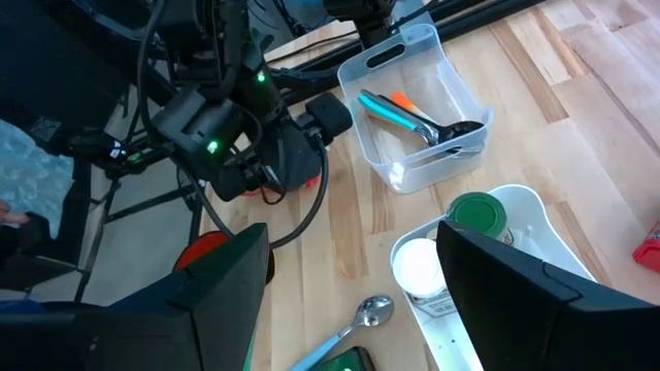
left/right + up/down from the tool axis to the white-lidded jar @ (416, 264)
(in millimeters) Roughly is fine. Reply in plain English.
The lateral and vertical move bringing the gripper in line with the white-lidded jar @ (416, 264) is 58 mm to the right and 95 mm down.
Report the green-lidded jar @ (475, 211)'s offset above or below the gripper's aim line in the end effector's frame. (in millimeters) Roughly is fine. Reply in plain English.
The TCP, moving up or down in gripper coordinates to center on the green-lidded jar @ (475, 211), needs to go 57 mm down.
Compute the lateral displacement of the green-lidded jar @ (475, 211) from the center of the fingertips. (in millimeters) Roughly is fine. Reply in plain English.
Measured left/right from the fingertips, the green-lidded jar @ (475, 211) sits 105 mm to the right.
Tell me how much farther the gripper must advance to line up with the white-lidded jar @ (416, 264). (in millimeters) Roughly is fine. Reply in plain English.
Along the gripper's pointing direction, the white-lidded jar @ (416, 264) lies ahead of the fingertips by 126 mm.
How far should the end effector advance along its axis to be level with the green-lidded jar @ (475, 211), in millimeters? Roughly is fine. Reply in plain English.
In the gripper's forward direction, the gap from the tips to the green-lidded jar @ (475, 211) measures 141 mm.
